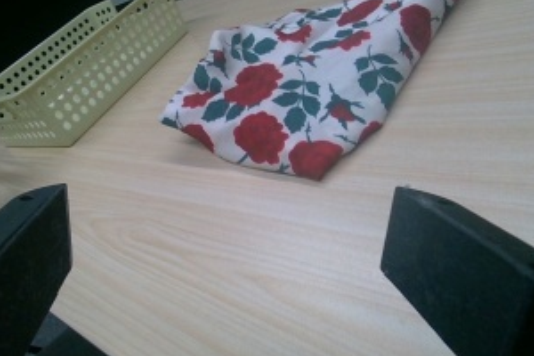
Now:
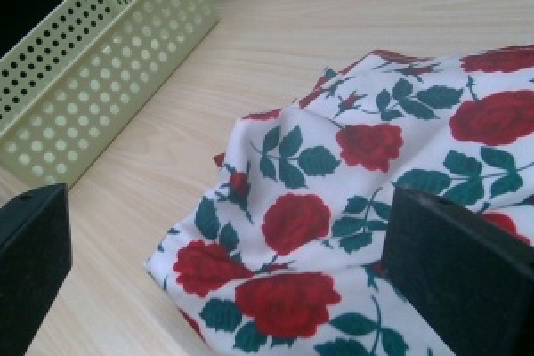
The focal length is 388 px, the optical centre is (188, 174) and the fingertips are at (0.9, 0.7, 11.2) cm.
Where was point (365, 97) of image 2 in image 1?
[290, 23]
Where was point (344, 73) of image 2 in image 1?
[277, 20]
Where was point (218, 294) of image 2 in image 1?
[213, 99]
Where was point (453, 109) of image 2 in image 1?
[338, 17]
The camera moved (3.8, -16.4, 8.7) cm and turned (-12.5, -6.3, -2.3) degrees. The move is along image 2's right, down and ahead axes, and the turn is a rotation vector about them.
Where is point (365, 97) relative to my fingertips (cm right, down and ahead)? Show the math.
Match in image 1: (290, 23)
Lens distortion: small
Corrected for the turn = (290, 23) rotated by (12.5, 6.3, 2.3) degrees = (362, -88)
Shift in y = -88 - 97 = -185 px
Pixels from centre = -88 - 174 = -262 px
Depth = (focal length * move down - pixels from centre * move ahead) / shift = (388 * (-16.4) - (-262) * 8.7) / (-185) = (-6363.2 - (-2279.4)) / (-185) = -4083.8 / (-185) = 22.1 cm
Right of the camera = (x - centre x) * depth / focal length = (365 - 188) * 22.1 / 388 = 10.1 cm
Down from the camera = (y - centre y) * depth / focal length = (97 - 174) * 22.1 / 388 = -4.4 cm
Offset = (right, down, depth) - fingertips = (10.1, -4.4, 22.1) - (0.9, 0.7, 11.2) = (9.2, -5.1, 10.9) cm
Would the fingertips close on that exact spot? no
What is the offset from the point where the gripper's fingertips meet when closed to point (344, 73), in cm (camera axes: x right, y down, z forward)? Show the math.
Match in image 1: (277, 20)
Lens distortion: small
Corrected for the turn = (277, 20) rotated by (12.5, 6.3, 2.3) degrees = (347, -92)
Shift in y = -92 - 73 = -165 px
Pixels from centre = -92 - 174 = -266 px
Depth = (focal length * move down - pixels from centre * move ahead) / shift = (388 * (-16.4) - (-266) * 8.7) / (-165) = (-6363.2 - (-2314.2)) / (-165) = -4049 / (-165) = 24.5 cm
Right of the camera = (x - centre x) * depth / focal length = (344 - 188) * 24.5 / 388 = 9.9 cm
Down from the camera = (y - centre y) * depth / focal length = (73 - 174) * 24.5 / 388 = -6.4 cm
Offset = (right, down, depth) - fingertips = (9.9, -6.4, 24.5) - (0.9, 0.7, 11.2) = (9.0, -7.1, 13.3) cm
Would the fingertips close on that exact spot? no
